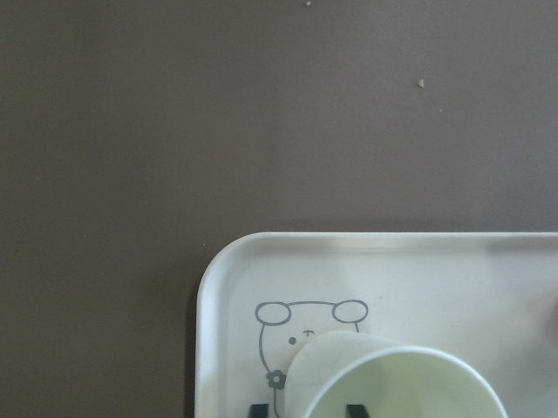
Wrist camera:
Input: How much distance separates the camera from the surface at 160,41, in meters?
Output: ~0.222 meters.
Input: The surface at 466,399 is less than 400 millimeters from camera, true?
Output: Yes.
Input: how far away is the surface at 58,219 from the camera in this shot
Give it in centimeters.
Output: ~20.6 centimeters.
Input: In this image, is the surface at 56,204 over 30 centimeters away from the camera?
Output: No.
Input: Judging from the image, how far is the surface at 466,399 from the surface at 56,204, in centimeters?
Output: ~23.1 centimeters.
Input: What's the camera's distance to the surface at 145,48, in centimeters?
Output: ~22.0 centimeters.
